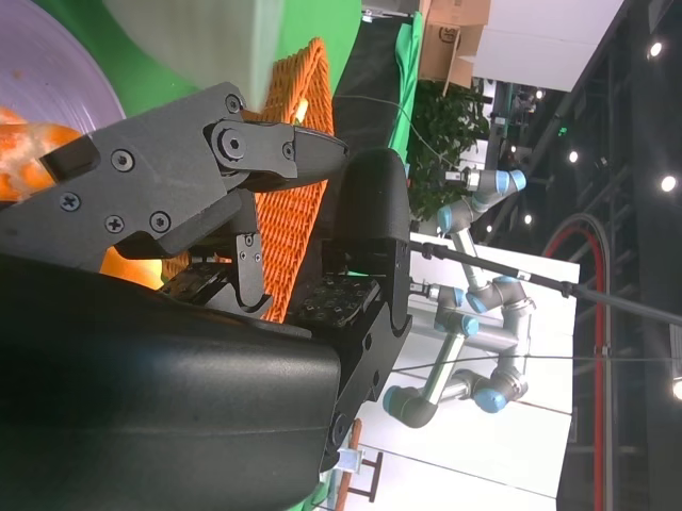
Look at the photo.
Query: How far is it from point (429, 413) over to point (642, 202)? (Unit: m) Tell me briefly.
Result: Somewhere around 3.57 m.
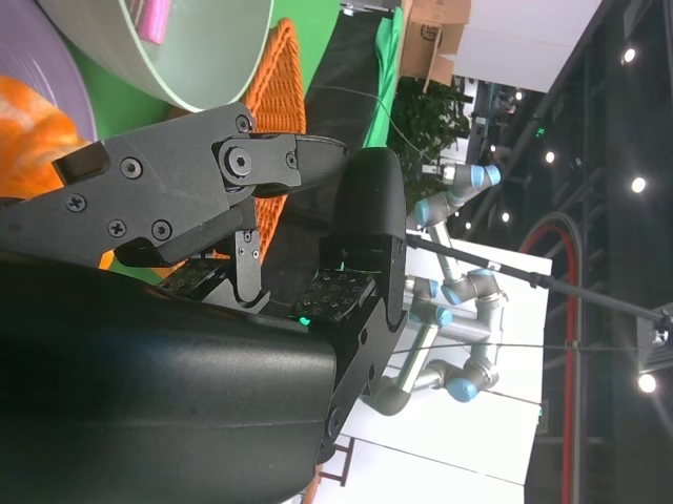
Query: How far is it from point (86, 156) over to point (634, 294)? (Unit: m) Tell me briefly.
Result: Somewhere around 4.21 m.
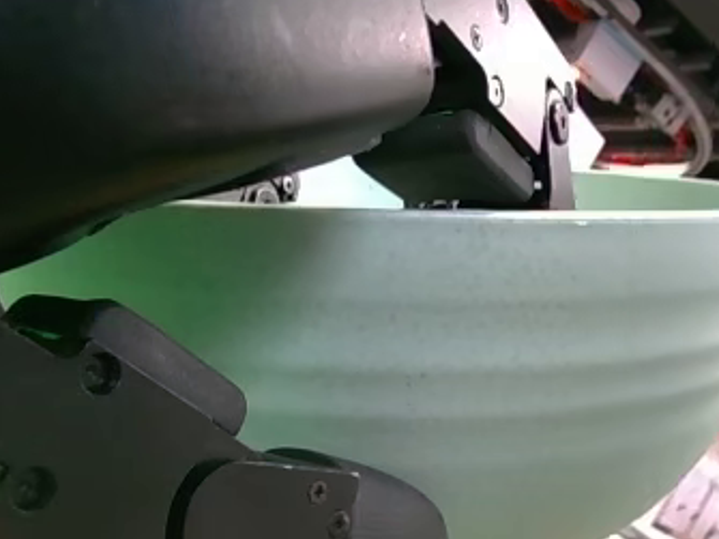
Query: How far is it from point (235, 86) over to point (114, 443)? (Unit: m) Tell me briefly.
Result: Somewhere around 0.04 m.
